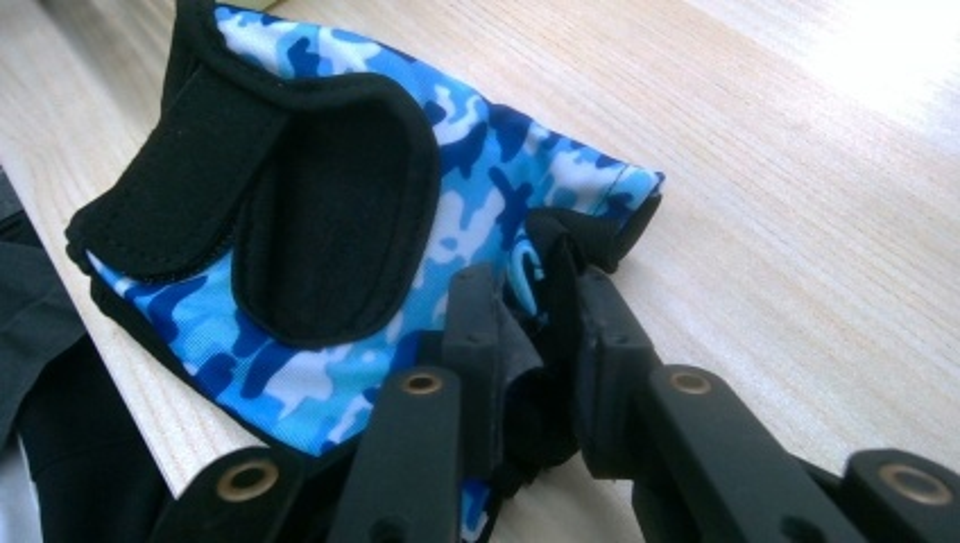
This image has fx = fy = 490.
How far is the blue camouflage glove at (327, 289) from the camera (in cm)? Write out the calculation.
Physical span ≈ 6.9 cm
Edges: (260, 432), (432, 68)
Span in the image = √((432 − 260)² + (432 − 68)²) = 403 px
Distance from the camera = focal length × physical span ÷ span in the image = 490 × 6.9 ÷ 403 = 8.4 cm
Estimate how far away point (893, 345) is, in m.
0.108
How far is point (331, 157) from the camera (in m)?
0.087
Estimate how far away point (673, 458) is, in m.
0.056
